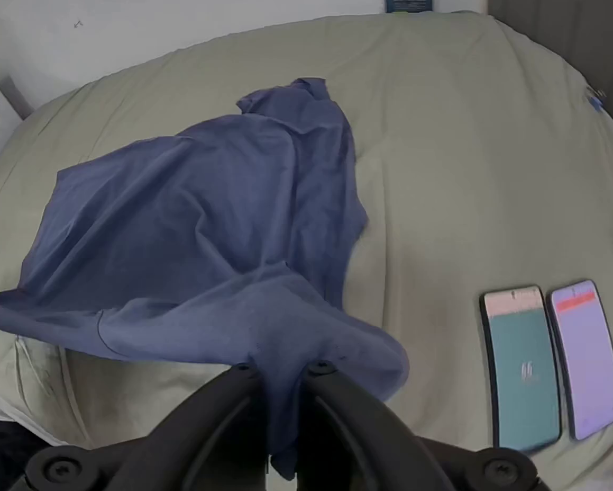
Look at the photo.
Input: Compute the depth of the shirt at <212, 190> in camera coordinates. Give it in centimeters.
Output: 40.0 cm or so.
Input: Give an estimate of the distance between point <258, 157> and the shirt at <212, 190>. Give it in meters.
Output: Close to 0.082 m.
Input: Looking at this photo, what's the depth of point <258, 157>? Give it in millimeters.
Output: Roughly 412 mm.
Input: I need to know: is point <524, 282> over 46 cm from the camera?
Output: no
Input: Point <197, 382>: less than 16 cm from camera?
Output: no
